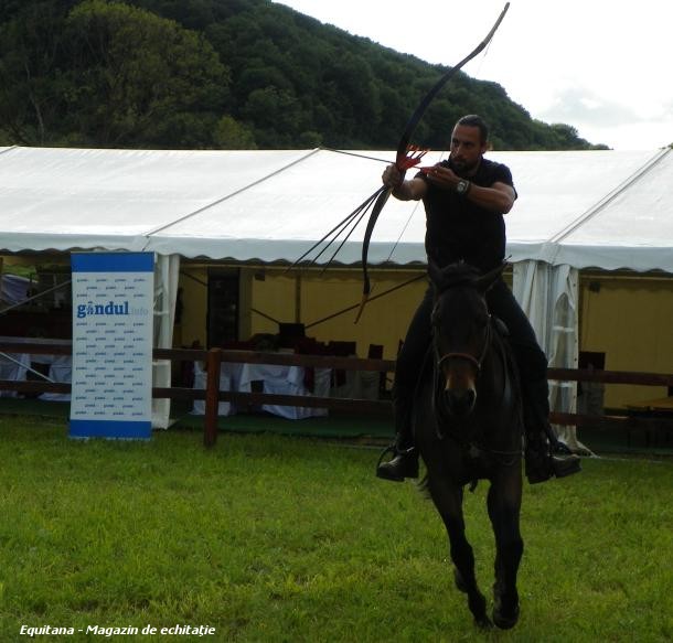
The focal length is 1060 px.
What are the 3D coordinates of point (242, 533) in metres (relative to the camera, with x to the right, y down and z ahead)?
(-0.63, 1.42, 7.11)

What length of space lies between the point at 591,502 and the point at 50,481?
14.7 feet

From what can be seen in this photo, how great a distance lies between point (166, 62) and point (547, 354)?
46.4m

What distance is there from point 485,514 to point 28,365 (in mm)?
8173

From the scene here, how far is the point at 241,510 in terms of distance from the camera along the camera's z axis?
25.7ft

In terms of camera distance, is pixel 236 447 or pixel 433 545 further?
pixel 236 447

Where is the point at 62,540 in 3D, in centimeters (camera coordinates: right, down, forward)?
(-174, 139, 674)

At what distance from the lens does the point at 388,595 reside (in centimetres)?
588

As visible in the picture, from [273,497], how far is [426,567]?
2.26 metres

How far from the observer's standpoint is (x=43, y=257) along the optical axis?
53.6 feet

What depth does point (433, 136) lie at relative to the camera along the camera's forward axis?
19.4m

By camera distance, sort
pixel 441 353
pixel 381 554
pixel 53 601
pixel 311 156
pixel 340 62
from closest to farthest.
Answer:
pixel 441 353
pixel 53 601
pixel 381 554
pixel 311 156
pixel 340 62

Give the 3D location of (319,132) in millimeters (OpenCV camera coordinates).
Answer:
(-690, -7610, 42844)

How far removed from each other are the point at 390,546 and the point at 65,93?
50.0 metres

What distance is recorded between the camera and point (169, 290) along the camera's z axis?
1175 cm

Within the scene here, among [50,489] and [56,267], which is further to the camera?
[56,267]

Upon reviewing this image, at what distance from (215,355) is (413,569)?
16.7 ft

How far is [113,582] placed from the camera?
5.84m

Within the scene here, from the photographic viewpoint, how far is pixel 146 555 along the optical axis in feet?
20.9

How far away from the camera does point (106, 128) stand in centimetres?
5316

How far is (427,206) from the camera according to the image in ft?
17.5

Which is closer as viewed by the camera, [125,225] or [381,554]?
[381,554]

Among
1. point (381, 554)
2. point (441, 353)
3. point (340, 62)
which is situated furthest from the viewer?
point (340, 62)
